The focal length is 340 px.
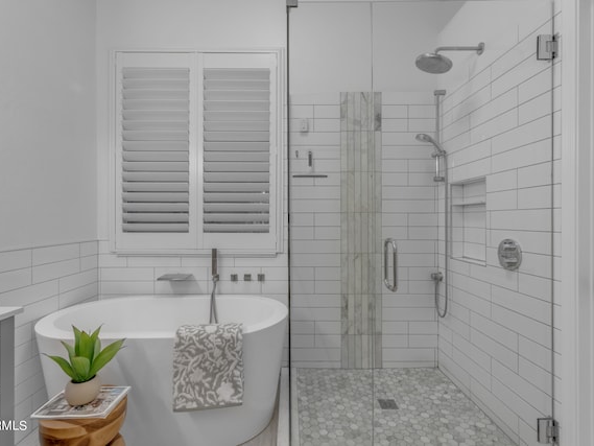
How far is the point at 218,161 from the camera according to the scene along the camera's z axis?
2595 millimetres

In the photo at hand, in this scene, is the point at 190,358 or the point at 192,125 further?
the point at 192,125

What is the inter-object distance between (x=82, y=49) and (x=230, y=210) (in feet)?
5.18

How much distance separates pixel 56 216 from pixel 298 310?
1.68 m

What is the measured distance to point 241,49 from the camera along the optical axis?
103 inches

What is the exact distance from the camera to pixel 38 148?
201 cm

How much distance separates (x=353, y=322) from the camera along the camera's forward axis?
1.73m

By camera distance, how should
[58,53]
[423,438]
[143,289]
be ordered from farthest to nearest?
[143,289] → [58,53] → [423,438]

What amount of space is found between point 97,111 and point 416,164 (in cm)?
240

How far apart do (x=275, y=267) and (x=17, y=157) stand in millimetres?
1764

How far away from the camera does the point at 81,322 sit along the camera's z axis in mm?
2169

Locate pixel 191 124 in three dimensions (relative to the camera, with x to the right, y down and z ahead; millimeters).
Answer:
(-815, -756, 2595)

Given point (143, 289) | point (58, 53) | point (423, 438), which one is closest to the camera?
point (423, 438)

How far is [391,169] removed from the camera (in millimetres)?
1643

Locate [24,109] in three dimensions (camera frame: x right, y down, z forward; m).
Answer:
(-1.57, -0.66, 1.91)

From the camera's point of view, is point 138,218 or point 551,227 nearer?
point 551,227

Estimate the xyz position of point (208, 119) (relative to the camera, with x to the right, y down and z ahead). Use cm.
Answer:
(-69, -80, 260)

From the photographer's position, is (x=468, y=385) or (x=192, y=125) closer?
(x=468, y=385)

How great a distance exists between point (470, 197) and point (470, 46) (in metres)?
0.73

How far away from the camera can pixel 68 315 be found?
2.05 meters

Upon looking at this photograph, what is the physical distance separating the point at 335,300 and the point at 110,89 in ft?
7.61

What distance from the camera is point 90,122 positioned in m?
2.51

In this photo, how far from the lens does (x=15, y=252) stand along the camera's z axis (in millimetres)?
1834
